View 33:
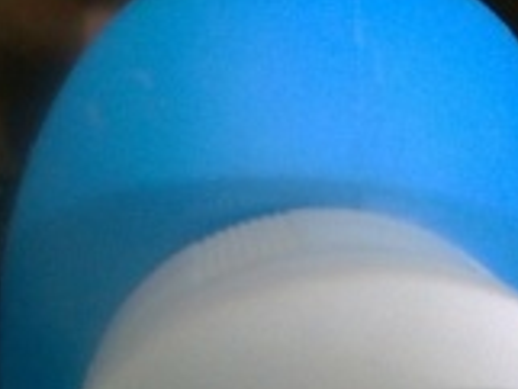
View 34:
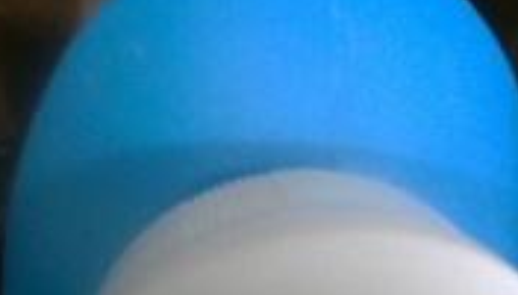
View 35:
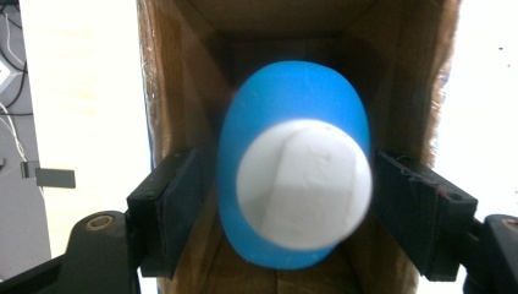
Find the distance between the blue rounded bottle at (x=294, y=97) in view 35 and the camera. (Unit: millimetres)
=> About 79 mm.
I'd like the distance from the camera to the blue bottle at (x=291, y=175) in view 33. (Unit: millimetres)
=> The depth is 75 mm.
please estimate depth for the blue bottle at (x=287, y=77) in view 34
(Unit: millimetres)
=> Looks like 75 mm.
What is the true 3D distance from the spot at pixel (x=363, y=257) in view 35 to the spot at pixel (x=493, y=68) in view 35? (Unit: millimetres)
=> Roughly 222 mm.
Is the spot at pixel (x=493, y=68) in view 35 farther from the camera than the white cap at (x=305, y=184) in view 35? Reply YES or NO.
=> YES
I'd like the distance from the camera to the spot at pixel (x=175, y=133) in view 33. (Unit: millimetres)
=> Depth: 75 mm.
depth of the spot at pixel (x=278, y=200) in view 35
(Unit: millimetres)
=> It's roughly 72 mm from the lens.
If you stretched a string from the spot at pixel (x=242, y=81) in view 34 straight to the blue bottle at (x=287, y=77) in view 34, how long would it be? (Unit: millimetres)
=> It's about 5 mm.
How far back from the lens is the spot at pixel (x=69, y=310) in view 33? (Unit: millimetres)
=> Somewhere near 77 mm.
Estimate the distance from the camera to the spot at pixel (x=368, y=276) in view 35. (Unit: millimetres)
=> It's about 132 mm away.
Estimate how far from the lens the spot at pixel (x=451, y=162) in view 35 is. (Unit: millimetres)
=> Its depth is about 250 mm.
